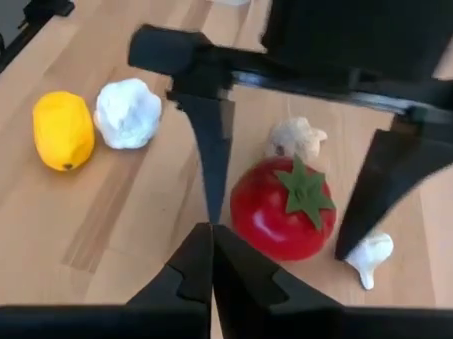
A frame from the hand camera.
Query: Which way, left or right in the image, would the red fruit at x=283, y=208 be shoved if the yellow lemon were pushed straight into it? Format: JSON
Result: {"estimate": "right"}
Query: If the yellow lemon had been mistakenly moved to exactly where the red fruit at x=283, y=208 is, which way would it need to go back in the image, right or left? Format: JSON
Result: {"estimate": "left"}
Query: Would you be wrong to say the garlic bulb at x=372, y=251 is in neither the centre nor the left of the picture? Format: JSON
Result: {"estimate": "no"}
